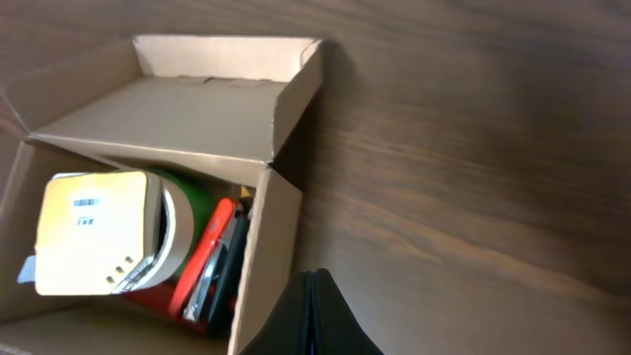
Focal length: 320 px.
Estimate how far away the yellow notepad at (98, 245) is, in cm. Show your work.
True size: about 7.6 cm
Edges: (98, 174), (98, 294)
Size in the image = 294 - 174 = 120 px
Depth = focal length * true size / size in the image = 320 * 7.6 / 120 = 20.3 cm
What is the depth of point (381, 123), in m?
0.29
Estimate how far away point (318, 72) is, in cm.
28.9
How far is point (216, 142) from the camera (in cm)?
21.5
